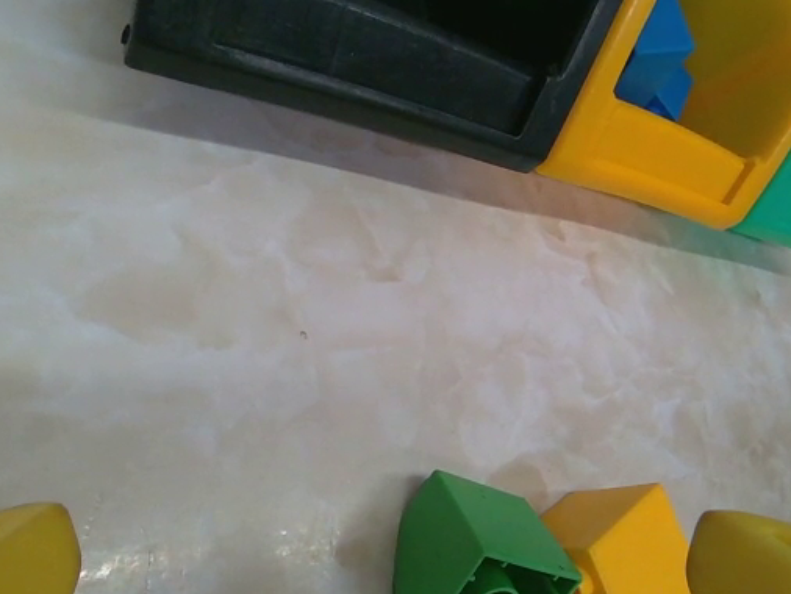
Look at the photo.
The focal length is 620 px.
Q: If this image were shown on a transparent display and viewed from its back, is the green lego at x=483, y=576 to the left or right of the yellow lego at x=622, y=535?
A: Right
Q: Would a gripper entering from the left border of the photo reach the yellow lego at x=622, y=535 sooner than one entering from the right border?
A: No
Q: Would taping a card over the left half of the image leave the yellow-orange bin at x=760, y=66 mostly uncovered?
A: Yes
